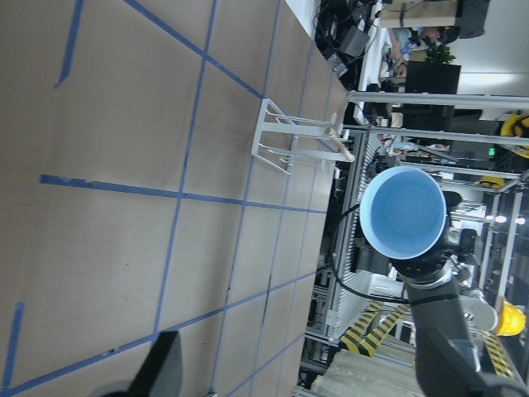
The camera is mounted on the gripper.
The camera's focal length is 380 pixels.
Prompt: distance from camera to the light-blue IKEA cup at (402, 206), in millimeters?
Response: 428 millimeters.

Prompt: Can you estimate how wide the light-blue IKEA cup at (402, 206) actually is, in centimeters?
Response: 8.7 centimeters.

